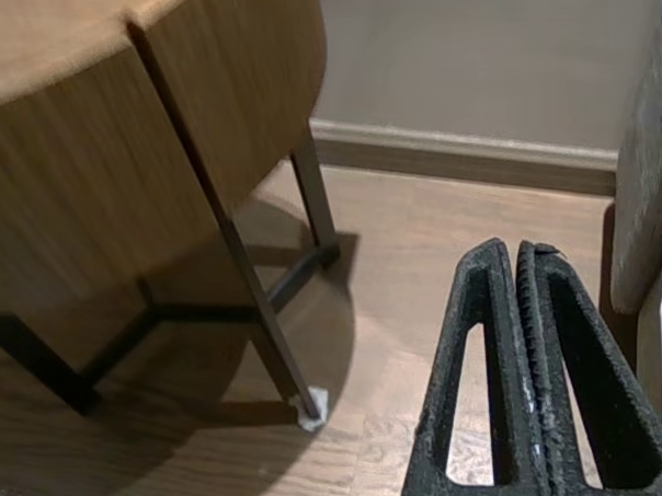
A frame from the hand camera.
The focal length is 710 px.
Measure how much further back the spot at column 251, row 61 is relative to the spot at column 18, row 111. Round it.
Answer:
approximately 8cm
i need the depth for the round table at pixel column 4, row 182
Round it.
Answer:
approximately 38cm
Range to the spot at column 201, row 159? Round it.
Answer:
approximately 44cm
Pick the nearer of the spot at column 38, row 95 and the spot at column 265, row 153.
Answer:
the spot at column 38, row 95
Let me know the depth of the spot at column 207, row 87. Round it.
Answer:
approximately 41cm
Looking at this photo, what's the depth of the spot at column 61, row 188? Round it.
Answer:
approximately 39cm
